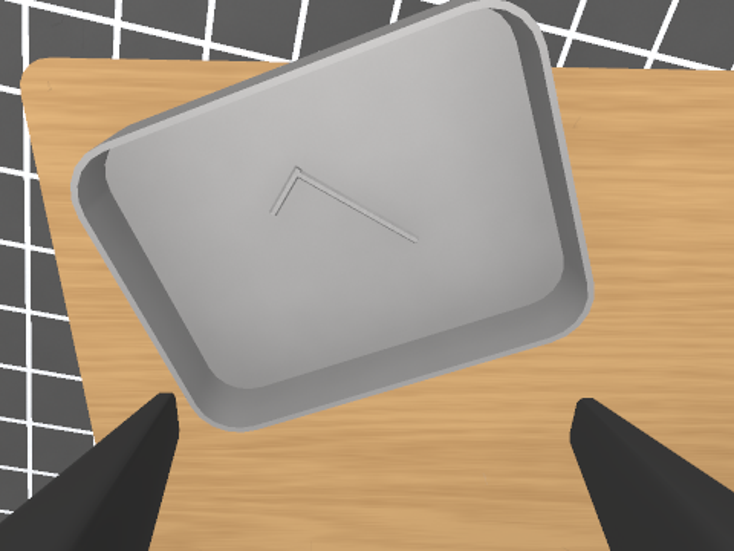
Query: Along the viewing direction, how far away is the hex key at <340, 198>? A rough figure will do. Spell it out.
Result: two hundred twenty millimetres
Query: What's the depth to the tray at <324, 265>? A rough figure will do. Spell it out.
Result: two hundred thirty-five millimetres
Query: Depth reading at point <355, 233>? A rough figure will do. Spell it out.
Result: two hundred twenty-nine millimetres
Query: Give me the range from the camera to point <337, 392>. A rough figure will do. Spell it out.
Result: two hundred thirty-seven millimetres
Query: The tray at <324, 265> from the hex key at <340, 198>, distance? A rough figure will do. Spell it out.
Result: thirty millimetres
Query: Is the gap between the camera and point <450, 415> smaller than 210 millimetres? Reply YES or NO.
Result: NO
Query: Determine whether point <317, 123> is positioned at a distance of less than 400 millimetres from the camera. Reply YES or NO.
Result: YES
